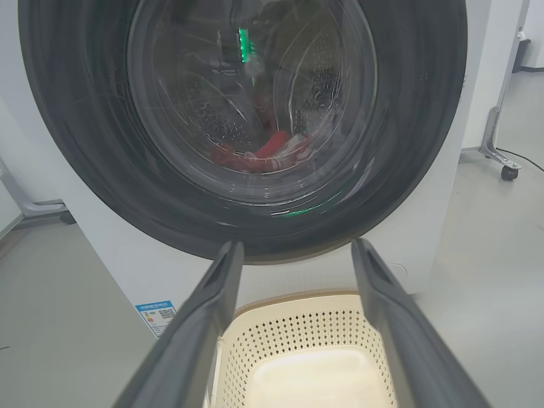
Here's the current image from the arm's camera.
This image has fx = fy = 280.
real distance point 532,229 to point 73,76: 1.01 m
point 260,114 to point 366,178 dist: 0.18 m
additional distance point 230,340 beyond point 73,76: 0.14 m
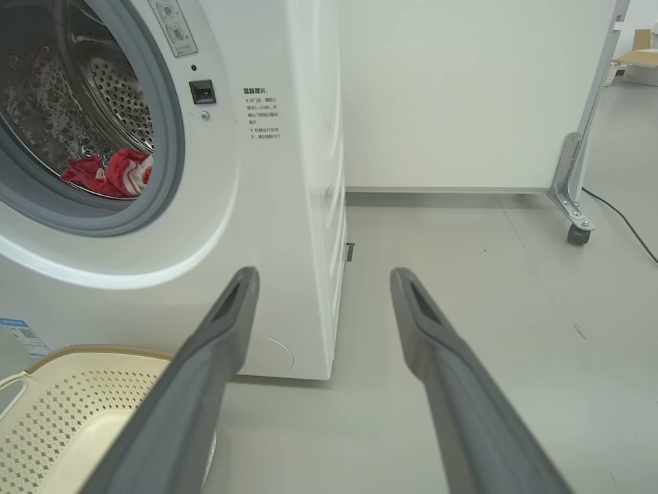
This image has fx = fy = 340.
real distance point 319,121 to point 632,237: 0.90 m
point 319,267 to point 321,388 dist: 0.24 m
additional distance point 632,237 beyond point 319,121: 0.49 m
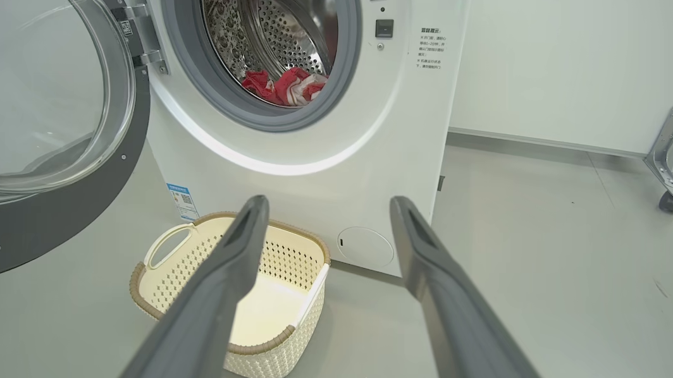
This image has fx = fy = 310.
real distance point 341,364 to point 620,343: 0.45 m
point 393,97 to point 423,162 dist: 0.10 m
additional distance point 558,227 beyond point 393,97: 0.34 m
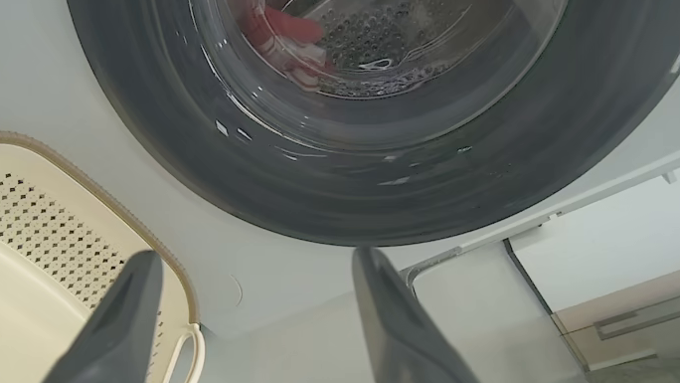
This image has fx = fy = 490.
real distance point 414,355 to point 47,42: 0.41 m
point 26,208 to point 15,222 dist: 0.02 m
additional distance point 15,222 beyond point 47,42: 0.06 m
